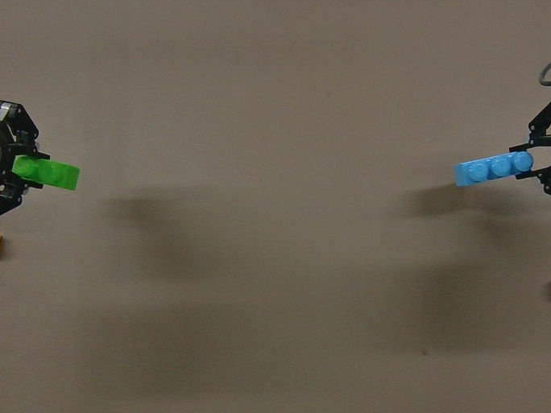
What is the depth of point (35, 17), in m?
0.891
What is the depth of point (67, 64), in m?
0.882
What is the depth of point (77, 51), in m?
0.884
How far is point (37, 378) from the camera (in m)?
0.819
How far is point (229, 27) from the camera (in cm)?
89.1
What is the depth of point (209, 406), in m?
0.822
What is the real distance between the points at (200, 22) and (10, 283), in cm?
50.3
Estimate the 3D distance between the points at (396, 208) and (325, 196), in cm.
11.3
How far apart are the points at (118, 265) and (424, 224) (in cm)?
47.7
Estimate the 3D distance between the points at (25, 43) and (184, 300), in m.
0.489
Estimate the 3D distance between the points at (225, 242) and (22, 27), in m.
0.482
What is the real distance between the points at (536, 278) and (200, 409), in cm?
54.7
